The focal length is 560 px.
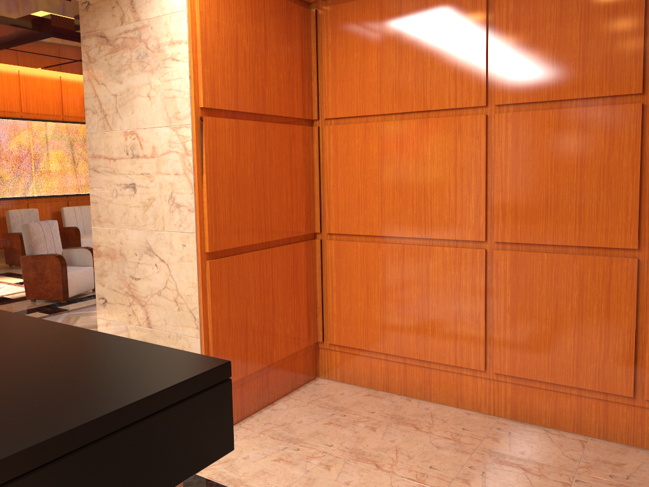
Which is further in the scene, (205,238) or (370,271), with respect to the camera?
(370,271)

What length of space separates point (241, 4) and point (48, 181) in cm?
868

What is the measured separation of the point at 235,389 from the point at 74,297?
4.54 m

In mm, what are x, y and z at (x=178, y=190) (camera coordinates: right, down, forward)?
(-822, -171, 3158)

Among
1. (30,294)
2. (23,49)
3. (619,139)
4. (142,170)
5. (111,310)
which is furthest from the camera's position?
(23,49)

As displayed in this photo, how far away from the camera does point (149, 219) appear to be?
3313mm

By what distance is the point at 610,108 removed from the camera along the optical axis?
9.66 ft

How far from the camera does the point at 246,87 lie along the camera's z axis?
132 inches

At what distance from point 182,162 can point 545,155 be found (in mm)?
2025

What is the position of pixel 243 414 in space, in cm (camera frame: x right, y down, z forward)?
(-50, 120, 348)

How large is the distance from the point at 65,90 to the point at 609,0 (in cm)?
1036

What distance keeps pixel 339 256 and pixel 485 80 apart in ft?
4.94

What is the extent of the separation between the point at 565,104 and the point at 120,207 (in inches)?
105

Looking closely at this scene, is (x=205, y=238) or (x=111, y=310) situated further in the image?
(x=111, y=310)

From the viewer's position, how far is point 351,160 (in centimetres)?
382

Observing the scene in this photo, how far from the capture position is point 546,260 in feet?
10.4

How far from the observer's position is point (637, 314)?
2.97m

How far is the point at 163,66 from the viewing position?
3.14 meters

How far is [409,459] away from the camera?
9.75 ft

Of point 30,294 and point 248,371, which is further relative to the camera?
point 30,294

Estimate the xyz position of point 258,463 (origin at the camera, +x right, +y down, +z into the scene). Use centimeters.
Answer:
(-35, 128, 297)

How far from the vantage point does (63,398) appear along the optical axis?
97 centimetres

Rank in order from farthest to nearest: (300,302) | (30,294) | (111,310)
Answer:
(30,294) → (300,302) → (111,310)
